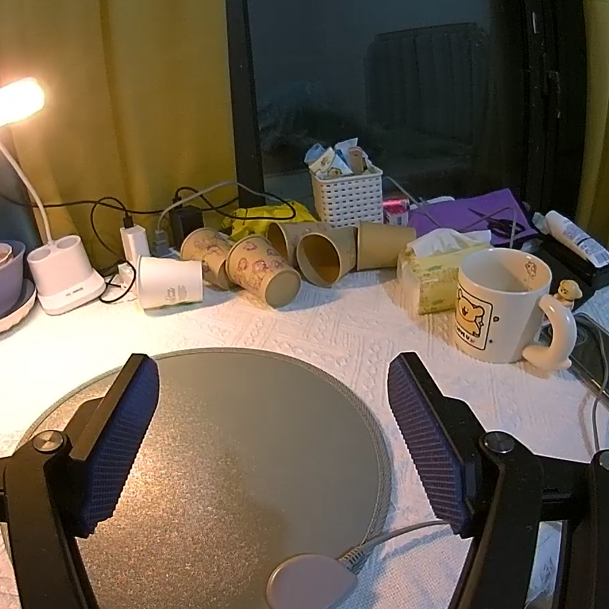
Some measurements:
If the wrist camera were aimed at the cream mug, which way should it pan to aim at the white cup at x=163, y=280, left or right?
left
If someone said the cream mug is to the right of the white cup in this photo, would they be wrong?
no
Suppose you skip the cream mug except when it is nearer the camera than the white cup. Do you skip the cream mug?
no
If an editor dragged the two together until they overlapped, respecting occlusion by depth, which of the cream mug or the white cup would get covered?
the white cup
